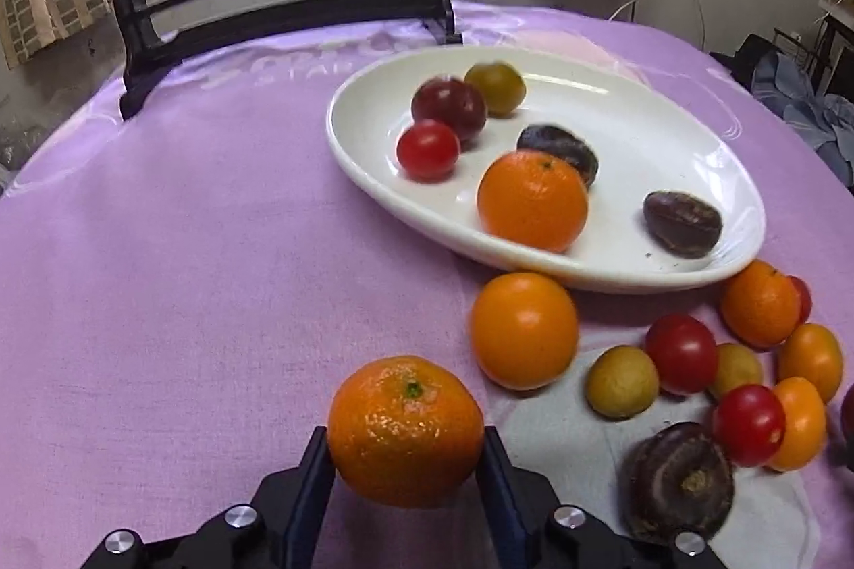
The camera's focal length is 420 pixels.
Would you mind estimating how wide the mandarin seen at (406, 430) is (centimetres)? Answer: Best guess: 4.2 cm.
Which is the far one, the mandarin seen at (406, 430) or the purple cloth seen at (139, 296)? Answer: The purple cloth, it's more distant.
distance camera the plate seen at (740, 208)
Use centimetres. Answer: It's 17.0 cm away.
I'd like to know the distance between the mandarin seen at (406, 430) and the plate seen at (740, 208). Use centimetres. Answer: The distance is about 22.5 cm.
